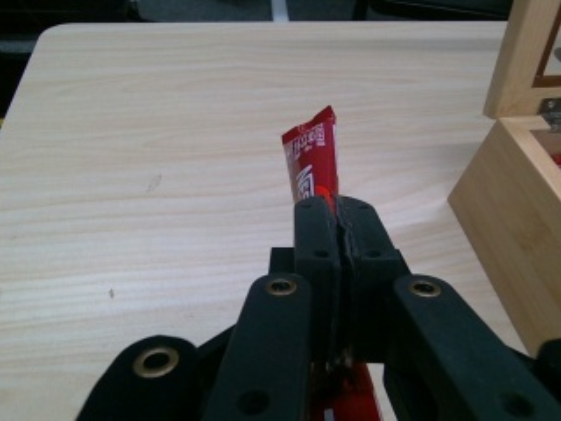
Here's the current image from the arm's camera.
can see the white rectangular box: N.
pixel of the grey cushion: Not found.
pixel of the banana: Not in view.
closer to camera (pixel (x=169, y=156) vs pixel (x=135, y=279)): Pixel (x=135, y=279).
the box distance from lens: 0.19 meters.
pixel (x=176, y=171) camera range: 0.27 meters.
